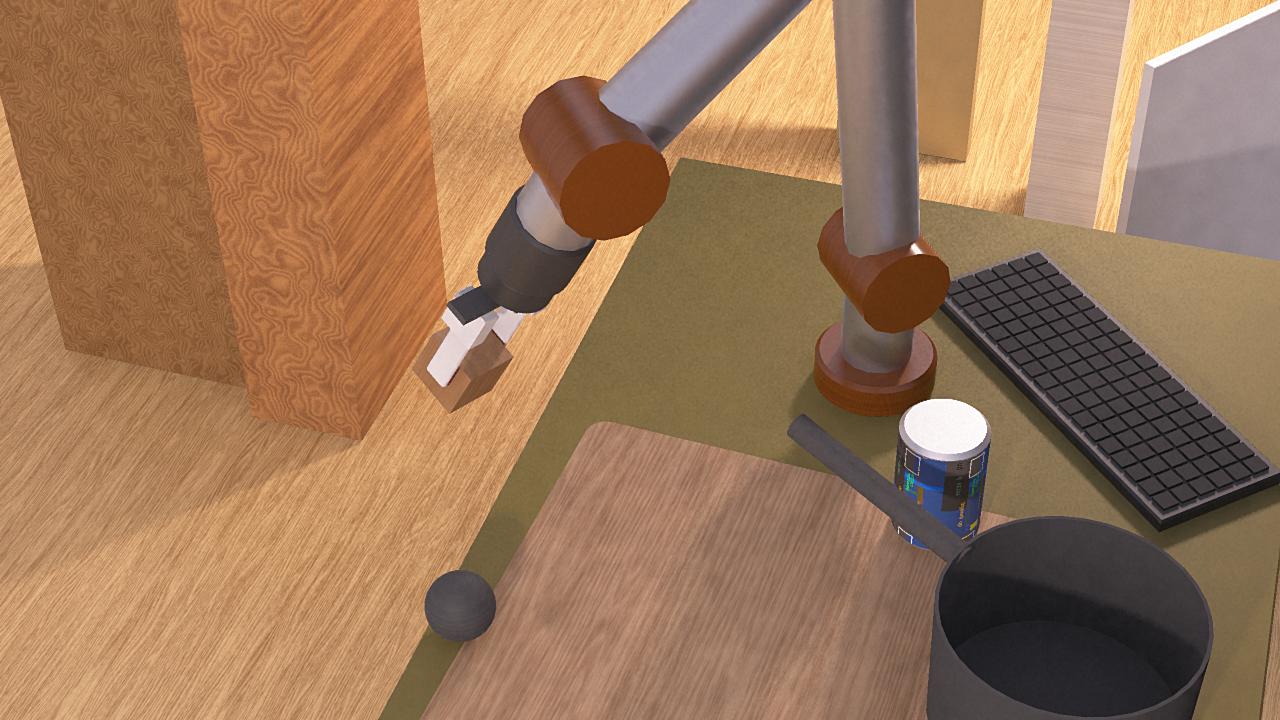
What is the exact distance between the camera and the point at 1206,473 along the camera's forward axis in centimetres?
173.8

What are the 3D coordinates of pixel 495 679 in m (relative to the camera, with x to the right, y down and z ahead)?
(-0.113, 0.249, 1.595)

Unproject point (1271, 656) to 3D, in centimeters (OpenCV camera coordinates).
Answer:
(78.2, 36.7, 253.5)

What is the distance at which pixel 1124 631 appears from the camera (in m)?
1.60

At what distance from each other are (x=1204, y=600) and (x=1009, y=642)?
0.18m

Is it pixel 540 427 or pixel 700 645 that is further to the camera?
pixel 540 427

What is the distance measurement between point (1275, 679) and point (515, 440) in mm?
1052

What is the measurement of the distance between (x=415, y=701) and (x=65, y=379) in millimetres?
1555

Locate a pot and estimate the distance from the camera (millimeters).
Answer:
[1046,612], 1623 millimeters

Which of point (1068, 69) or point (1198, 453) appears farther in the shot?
point (1068, 69)

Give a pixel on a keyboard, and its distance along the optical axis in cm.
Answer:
(1106,390), 181.9 cm

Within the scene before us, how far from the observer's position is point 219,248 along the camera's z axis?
2778 mm

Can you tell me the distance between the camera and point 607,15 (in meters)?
3.72

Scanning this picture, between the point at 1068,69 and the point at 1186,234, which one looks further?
the point at 1068,69

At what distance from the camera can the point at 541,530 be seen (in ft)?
5.64

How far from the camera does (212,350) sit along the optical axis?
2913 mm

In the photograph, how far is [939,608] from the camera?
1.53 meters

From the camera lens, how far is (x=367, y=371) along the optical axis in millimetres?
2822

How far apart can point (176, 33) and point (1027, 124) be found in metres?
1.51
